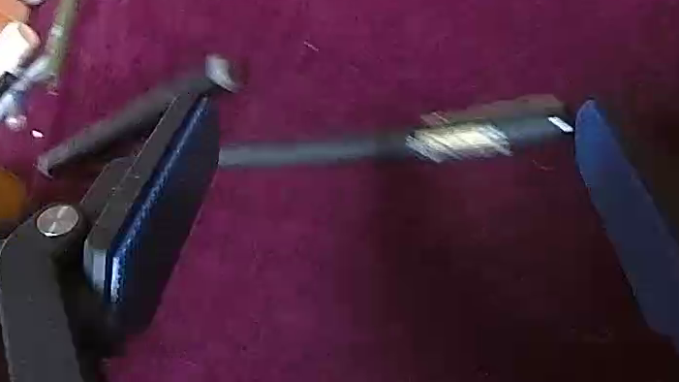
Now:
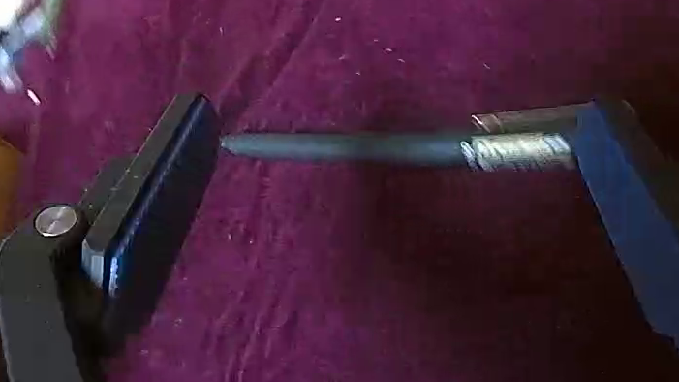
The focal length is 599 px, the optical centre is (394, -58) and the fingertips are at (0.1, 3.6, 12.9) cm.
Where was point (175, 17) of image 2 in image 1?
[170, 58]
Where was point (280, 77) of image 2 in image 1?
[266, 102]
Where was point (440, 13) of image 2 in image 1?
[405, 39]
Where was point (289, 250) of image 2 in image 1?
[282, 254]
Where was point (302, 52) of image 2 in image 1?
[286, 80]
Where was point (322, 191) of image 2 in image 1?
[309, 198]
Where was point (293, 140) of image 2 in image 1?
[287, 150]
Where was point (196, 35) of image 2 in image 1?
[188, 72]
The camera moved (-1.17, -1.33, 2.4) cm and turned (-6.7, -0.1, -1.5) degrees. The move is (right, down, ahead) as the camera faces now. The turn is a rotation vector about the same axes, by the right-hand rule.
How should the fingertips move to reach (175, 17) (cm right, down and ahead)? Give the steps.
In image 1: (170, 58)
Lens distortion: too large to triangulate
Estimated depth ≈ 26.5 cm
Right of the camera ≈ -10.2 cm
Down from the camera ≈ 3.5 cm
Offset = (right, down, depth) - fingertips = (-10.2, 3.5, 26.5) - (0.1, 3.6, 12.9) = (-10.3, -0.1, 13.6) cm
Would the fingertips close on that exact spot? no
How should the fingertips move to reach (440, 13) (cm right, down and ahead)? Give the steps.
In image 1: (405, 39)
Lens distortion: small
Corrected for the turn = (405, 39) rotated by (6.7, 0.1, 1.5) degrees = (404, -32)
Parallax in y = -32 - 13 = -45 px
Pixels from centre = -32 - (-58) = 26 px
Depth = (focal length · move down - pixels from centre · move ahead) / parallax = (599 · (-1.33) - 26 · 2.4) / (-45) = (-796.67 - 62.4) / (-45) = -859.07 / (-45) = 19.1 cm
Right of the camera = (x - centre x) · depth / focal length = (440 - 394) · 19.1 / 599 = 1.5 cm
Down from the camera = (y - centre y) · depth / focal length = (13 - (-58)) · 19.1 / 599 = 2.3 cm
Offset = (right, down, depth) - fingertips = (1.5, 2.3, 19.1) - (0.1, 3.6, 12.9) = (1.4, -1.3, 6.2) cm
Would the fingertips close on that exact spot? no
